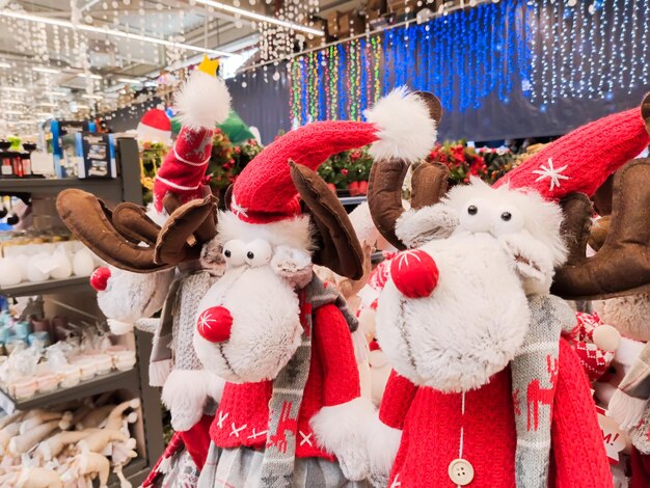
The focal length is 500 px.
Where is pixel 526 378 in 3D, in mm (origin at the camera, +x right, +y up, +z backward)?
(263, -175, -655)

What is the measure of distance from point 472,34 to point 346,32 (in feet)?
5.78

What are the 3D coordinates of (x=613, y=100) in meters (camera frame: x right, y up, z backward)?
(2.43, 1.21, -4.24)

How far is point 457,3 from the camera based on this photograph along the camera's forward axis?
5.10 meters

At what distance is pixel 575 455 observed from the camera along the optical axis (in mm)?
629

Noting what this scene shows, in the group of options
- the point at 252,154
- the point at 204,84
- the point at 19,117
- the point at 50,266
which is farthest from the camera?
the point at 19,117

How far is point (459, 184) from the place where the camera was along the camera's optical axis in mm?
796

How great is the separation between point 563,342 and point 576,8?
15.0 feet

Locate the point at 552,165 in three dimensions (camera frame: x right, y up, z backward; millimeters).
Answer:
(318, 109, -702)

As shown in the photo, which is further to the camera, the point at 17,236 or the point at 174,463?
the point at 17,236

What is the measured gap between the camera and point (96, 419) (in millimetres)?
2055

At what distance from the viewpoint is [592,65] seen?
14.1ft

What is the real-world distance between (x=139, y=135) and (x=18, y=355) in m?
1.04

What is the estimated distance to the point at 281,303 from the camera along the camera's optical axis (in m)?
0.82

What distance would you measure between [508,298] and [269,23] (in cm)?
616

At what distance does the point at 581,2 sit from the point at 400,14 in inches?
77.2

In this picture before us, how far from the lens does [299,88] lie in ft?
22.6

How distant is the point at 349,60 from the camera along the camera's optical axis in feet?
20.4

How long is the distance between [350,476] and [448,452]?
23 cm

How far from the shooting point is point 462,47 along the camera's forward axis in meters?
5.16

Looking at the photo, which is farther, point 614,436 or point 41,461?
point 41,461

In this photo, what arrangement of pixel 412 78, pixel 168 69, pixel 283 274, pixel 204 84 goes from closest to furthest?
pixel 283 274 < pixel 204 84 < pixel 412 78 < pixel 168 69

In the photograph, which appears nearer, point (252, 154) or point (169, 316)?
point (169, 316)
